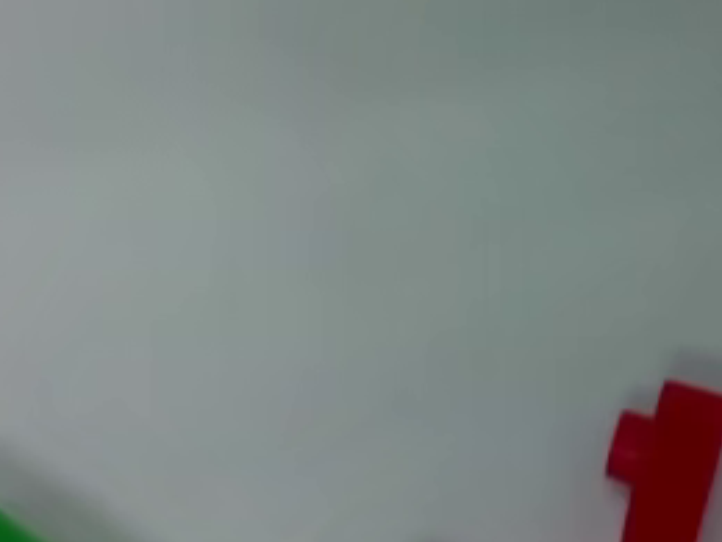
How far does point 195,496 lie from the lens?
22.0cm

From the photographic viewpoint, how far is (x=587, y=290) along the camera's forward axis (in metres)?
0.227

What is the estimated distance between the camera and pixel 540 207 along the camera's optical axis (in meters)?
0.233

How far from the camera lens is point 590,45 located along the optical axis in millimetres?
243

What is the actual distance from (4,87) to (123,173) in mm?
24

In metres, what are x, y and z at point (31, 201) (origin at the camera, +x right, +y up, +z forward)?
(-0.046, 0.010, 0.240)

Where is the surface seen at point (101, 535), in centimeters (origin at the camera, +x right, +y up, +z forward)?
(-3.3, -3.3, 21.9)

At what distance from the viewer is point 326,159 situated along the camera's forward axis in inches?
9.40

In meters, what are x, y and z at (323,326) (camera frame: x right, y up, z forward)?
(-0.005, -0.007, 0.228)

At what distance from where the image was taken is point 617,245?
229mm

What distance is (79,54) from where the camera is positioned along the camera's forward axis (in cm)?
25.0

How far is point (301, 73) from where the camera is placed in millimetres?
245

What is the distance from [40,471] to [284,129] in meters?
0.058

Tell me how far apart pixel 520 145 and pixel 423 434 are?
45mm

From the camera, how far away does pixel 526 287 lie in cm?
22.8

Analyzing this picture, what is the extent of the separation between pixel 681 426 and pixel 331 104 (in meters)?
0.071

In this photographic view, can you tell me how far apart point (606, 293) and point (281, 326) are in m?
0.044

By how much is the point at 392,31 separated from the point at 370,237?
3.4cm
